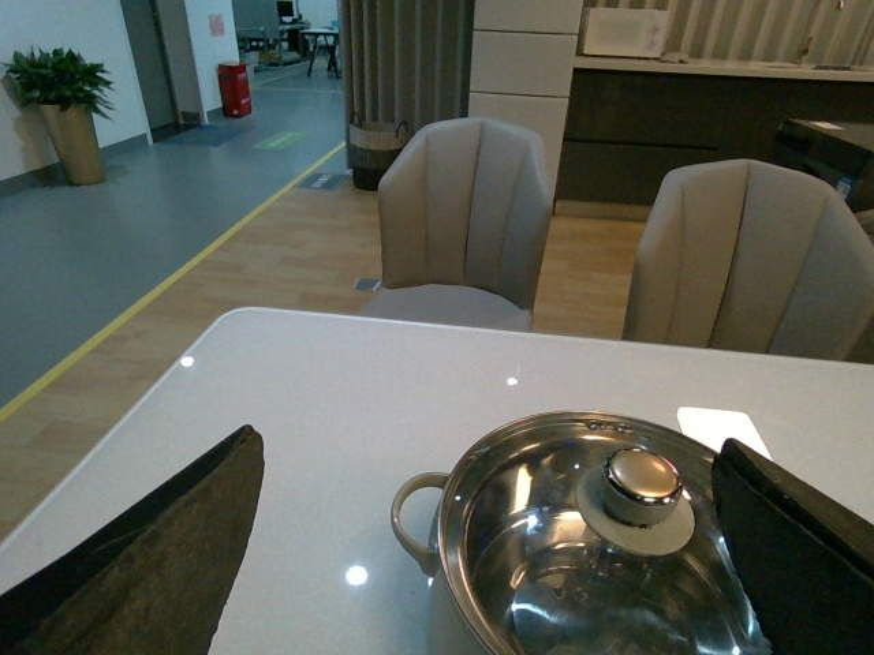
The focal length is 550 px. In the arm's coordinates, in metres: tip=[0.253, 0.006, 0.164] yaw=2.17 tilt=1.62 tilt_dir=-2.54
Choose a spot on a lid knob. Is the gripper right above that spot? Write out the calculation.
Lid knob: at (642, 486)
Going straight down, the gripper lands: below the picture
Error right in the picture: about 0.114 m
Error up in the picture: about 0.158 m
Picture right, in the arm's axes = (cos(yaw), sin(yaw)) = (cos(2.17), sin(2.17)) = (-0.564, 0.826)
Picture up, in the arm's axes = (-sin(yaw), cos(yaw)) = (-0.826, -0.564)
Move = error right * picture right + error up * picture up = 0.114 * (-0.564, 0.826) + 0.158 * (-0.826, -0.564) = (-0.195, 0.005) m
Target = tip + move = (0.253, 0.006) + (-0.195, 0.005) = (0.058, 0.011) m
Length of the move = sqrt((-0.195)^2 + 0.005^2) = 0.195 m
Lined up (within 0.02 m)? 0.195 >= 0.02, so no
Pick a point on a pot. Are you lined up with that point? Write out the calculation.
Pot: at (469, 553)
Going straight down, the gripper lands: below the picture
Error right in the picture: about 0.018 m
Error up in the picture: about 0.166 m
Picture right, in the arm's axes = (cos(yaw), sin(yaw)) = (cos(2.17), sin(2.17)) = (-0.564, 0.826)
Picture up, in the arm's axes = (-sin(yaw), cos(yaw)) = (-0.826, -0.564)
Move = error right * picture right + error up * picture up = 0.018 * (-0.564, 0.826) + 0.166 * (-0.826, -0.564) = (-0.147, -0.079) m
Target = tip + move = (0.253, 0.006) + (-0.147, -0.079) = (0.106, -0.073) m
Length of the move = sqrt((-0.147)^2 + (-0.079)^2) = 0.167 m
Lined up (within 0.02 m)? 0.167 >= 0.02, so no
